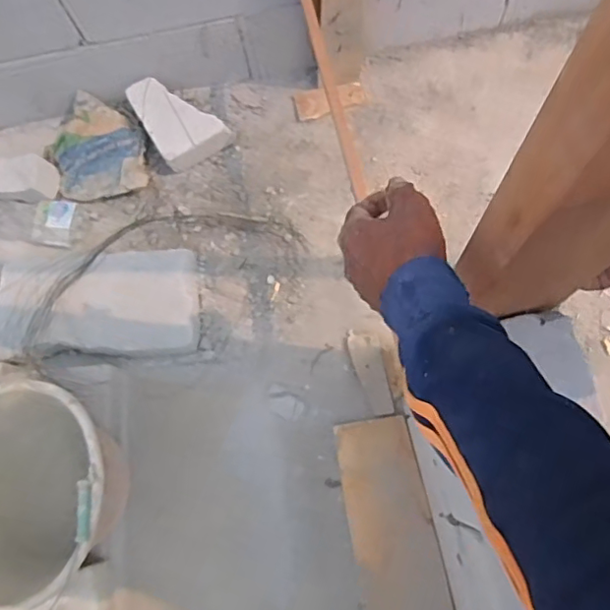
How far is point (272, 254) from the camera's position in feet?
4.005

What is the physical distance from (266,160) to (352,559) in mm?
848

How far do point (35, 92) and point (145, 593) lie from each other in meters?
1.051

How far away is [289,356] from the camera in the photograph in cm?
116.4

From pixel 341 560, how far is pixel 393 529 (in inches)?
4.21

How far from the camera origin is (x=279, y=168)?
1.293 m

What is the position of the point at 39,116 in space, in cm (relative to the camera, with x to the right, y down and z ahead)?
(-61.8, -44.3, 135.2)

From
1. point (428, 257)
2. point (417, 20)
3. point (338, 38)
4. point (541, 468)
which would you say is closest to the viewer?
point (541, 468)

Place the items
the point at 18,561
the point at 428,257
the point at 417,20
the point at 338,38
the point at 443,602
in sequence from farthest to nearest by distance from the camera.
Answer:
the point at 417,20, the point at 338,38, the point at 443,602, the point at 18,561, the point at 428,257

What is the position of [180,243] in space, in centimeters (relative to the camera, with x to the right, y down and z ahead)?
(-26.7, -13.5, 124.2)

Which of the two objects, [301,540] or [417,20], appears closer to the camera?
[301,540]

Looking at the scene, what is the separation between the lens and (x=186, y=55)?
49.26 inches

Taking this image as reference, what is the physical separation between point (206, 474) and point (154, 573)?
0.588ft

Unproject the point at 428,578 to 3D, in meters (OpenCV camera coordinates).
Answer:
(0.224, 0.489, 1.038)

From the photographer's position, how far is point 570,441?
28.0cm

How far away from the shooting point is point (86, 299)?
114.2 cm

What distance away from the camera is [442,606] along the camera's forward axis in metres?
1.023

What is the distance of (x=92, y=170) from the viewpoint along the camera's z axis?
4.187ft

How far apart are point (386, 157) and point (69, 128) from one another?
27.77 inches

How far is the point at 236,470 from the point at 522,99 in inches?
41.49

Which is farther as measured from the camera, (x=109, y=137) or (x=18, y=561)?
(x=109, y=137)

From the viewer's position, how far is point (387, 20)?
4.057 ft

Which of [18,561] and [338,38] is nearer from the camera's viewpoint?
[18,561]
